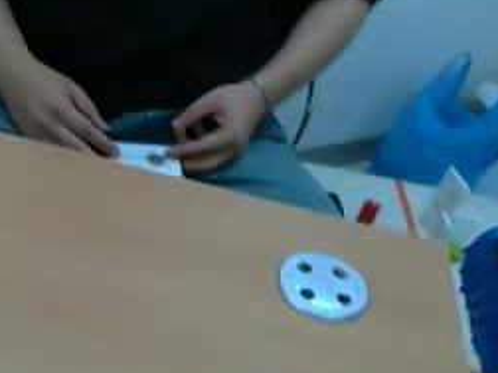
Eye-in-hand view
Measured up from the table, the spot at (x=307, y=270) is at 0 cm.
